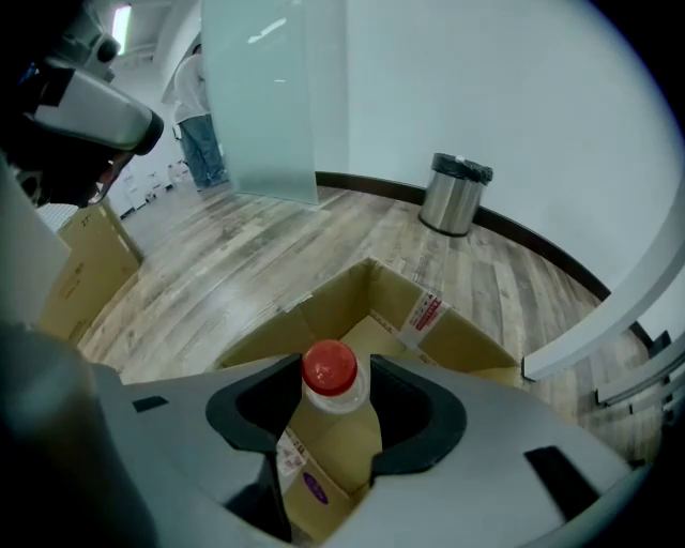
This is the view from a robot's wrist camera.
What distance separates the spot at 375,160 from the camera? About 75.7 cm from the camera.
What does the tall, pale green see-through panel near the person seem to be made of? Frosted glass
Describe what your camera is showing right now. My gripper is holding a bottle with a red cap above an open cardboard box, in a white-walled room with a wood-look floor, and a person is standing in the background.
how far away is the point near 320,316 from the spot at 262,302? Roughly 22.4 cm.
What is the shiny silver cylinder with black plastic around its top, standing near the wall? It is a trash can lined with a black bag.
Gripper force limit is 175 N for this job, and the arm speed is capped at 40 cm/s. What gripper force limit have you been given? My gripper force limit is 175 N.
